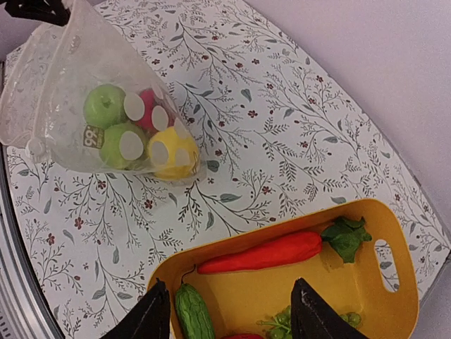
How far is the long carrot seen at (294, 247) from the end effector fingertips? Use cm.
approx 23.0 centimeters
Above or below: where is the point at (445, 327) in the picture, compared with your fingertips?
The point at (445, 327) appears below the fingertips in the picture.
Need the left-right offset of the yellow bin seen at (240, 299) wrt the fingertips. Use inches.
Best guess: 0.8 inches to the right.
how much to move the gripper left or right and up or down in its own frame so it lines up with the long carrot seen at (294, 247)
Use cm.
Go 9.0 centimeters to the right and 13.5 centimeters down.
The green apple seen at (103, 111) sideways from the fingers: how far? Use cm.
About 11.3 centimeters to the left, I think.
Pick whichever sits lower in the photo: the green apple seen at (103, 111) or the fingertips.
In the photo, the fingertips appear lower than the green apple seen at (103, 111).
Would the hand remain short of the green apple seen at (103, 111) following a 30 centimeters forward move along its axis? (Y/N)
N.
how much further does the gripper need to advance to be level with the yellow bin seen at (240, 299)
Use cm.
Approx. 13.3 centimeters.
